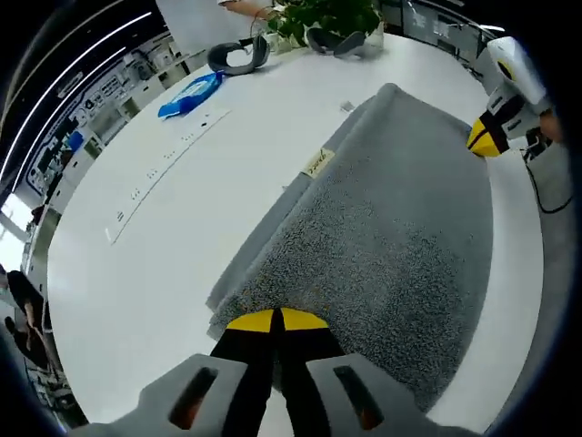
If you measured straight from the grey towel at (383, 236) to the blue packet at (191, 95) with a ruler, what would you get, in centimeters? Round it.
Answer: 45 cm
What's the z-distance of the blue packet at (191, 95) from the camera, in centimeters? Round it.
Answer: 33 cm
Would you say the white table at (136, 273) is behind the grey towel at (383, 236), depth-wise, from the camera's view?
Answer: yes
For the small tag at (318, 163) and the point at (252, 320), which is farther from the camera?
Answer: the small tag at (318, 163)
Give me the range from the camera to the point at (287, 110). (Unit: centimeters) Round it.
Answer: 24 cm
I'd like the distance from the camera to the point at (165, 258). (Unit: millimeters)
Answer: 165 mm
